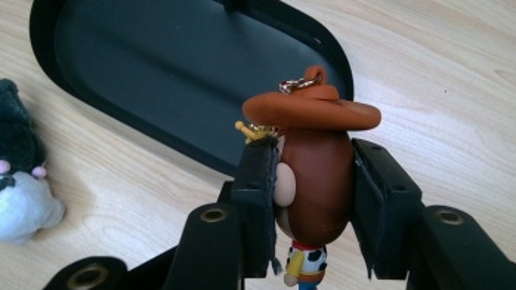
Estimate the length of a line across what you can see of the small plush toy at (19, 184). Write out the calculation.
Physical size ≈ 12.1 cm
Opposite edges: (19, 99), (19, 243)
Size in pixels = 243 − 99 = 144 px
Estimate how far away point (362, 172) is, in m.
0.093
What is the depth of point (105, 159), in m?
0.291
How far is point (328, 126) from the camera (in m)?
0.090
